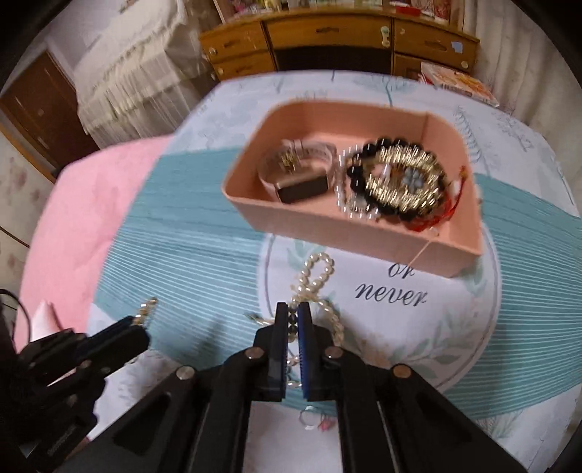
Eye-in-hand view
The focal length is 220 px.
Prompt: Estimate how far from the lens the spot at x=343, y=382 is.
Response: The camera is separated from the spot at x=343, y=382 by 62 mm.

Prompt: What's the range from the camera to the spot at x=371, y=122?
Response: Seen from the camera, the spot at x=371, y=122 lies at a depth of 176 mm.

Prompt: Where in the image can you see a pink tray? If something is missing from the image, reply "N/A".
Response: x=367, y=229

